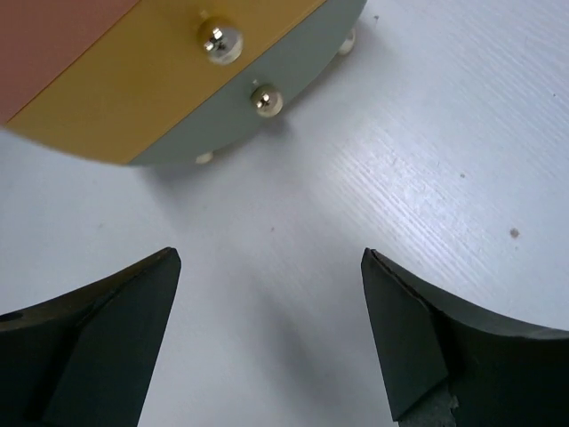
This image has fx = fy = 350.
Work out how far the point at (x=276, y=261) is from the camera's viewpoint. [mm] Roughly is fine.
Estimated at 303 millimeters.
How far into the scene is the point at (x=129, y=81), counting from the camera, in mm? Roughly is fine.
Looks like 173 millimeters.
How far into the scene is the point at (x=124, y=58), counting from the camera, in mm? Roughly is fine.
Looks like 159 millimeters.
Compute the depth of the point at (x=184, y=97) in camera coordinates. [mm] Roughly is fine.
Roughly 204 millimeters from the viewpoint.
Estimate how far from the lens the point at (x=155, y=157) is. [mm] Roughly is fine.
Its depth is about 247 millimeters.
distance camera the point at (x=228, y=199)
[mm] Roughly is fine.
Close to 320 millimeters.
